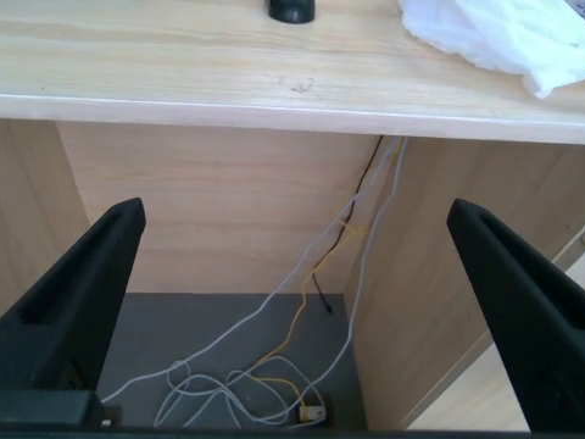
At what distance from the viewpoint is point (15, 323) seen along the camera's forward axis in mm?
78

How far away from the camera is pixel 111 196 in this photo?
0.986m

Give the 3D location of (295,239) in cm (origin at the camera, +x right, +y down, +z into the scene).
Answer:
(0.8, 5.6, 114.3)

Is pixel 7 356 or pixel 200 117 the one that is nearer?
pixel 7 356

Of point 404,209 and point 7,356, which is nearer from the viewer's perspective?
point 7,356

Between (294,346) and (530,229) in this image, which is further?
(294,346)

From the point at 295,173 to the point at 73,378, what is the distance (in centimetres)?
91.2

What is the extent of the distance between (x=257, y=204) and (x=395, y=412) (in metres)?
0.583

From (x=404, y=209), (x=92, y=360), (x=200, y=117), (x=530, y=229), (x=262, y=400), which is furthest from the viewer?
(x=262, y=400)

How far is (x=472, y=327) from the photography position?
2.169 ft

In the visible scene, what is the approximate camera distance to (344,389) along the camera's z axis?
1145 mm

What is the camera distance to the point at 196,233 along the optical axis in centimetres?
109.8

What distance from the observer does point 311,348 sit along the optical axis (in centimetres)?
120.6

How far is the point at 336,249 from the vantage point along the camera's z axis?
118.3 cm

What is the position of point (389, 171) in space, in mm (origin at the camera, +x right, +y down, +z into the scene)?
(223, -111, 963)

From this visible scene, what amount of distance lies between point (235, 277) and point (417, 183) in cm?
63.0

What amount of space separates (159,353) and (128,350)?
3.38 inches

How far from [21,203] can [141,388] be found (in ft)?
2.007

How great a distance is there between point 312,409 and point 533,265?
43.46 inches

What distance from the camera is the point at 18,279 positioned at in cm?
69.1

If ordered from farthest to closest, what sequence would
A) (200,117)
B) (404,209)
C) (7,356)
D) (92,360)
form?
1. (404,209)
2. (200,117)
3. (92,360)
4. (7,356)

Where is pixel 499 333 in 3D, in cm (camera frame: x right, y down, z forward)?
(5.4, 3.0, 11.1)

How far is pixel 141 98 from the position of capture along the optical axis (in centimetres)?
26.7
